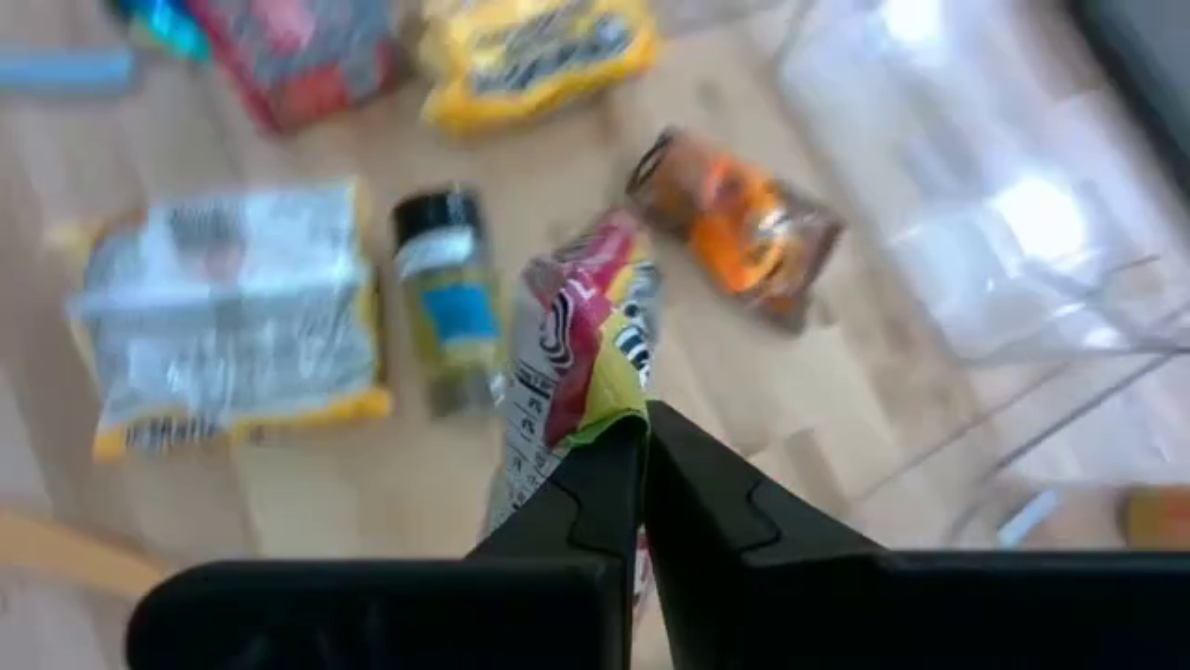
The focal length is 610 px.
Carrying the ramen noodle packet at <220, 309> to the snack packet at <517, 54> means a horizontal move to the right in the frame.
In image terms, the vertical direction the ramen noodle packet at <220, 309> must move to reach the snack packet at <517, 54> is up.
